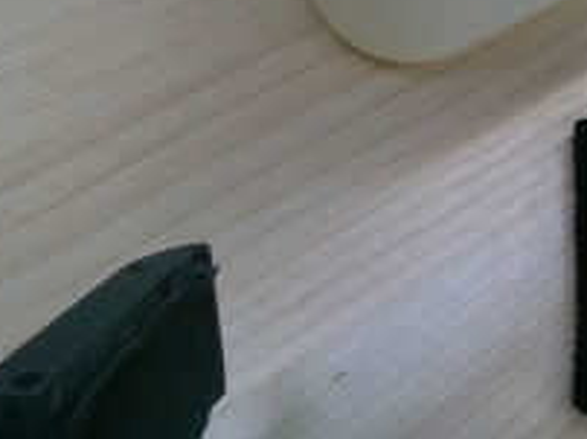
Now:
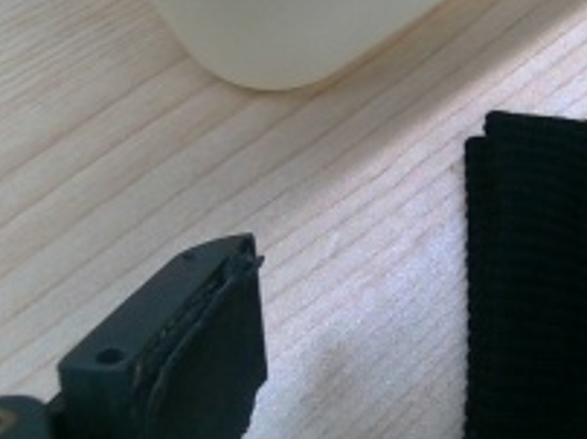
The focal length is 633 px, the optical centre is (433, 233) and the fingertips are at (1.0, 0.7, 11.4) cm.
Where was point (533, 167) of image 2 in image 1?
out of view
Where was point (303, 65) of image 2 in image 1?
[434, 40]
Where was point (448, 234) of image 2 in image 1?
[556, 203]
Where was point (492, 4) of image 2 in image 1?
out of view
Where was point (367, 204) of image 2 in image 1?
[483, 171]
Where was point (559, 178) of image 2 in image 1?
out of view
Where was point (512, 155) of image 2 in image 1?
out of view
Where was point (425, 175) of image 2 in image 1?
[535, 152]
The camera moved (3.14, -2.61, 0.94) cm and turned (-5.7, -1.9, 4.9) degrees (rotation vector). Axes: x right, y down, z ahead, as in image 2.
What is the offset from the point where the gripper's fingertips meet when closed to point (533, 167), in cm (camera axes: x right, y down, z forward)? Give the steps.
In image 1: out of view, so can't triangulate
Depth ≈ 14.5 cm
Right of the camera = (x − centre x) × depth / focal length = (533 − 433) × 14.5 / 633 = 2.3 cm
Down from the camera = (y − centre y) × depth / focal length = (167 − 233) × 14.5 / 633 = -1.5 cm
From the fingertips = (right, down, depth) − fingertips = (2.3, -1.5, 14.5) − (1.0, 0.7, 11.4) = (1.3, -2.2, 3.1) cm
Between the fingers? no
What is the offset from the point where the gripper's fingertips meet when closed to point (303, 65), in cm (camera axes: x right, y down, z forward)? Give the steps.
In image 1: (434, 40)
Lens distortion: small
With the camera's turn undone = (434, 40) rotated by (5.7, 1.9, -4.9) degrees = (436, -31)
Shift in x = 436 − 303 = 133 px
Pixels from centre = 436 − 433 = 3 px
Depth = (focal length × move right − pixels from centre × move ahead) / shift = (633 × 3.14 − 3 × 0.94) / 133 = (1987.62 − 2.82) / 133 = 1984.8 / 133 = 14.9 cm
Right of the camera = (x − centre x) × depth / focal length = (303 − 433) × 14.9 / 633 = -3.1 cm
Down from the camera = (y − centre y) × depth / focal length = (65 − 233) × 14.9 / 633 = -4.0 cm
From the fingertips = (right, down, depth) − fingertips = (-3.1, -4.0, 14.9) − (1.0, 0.7, 11.4) = (-4.1, -4.7, 3.5) cm
Between the fingers? no
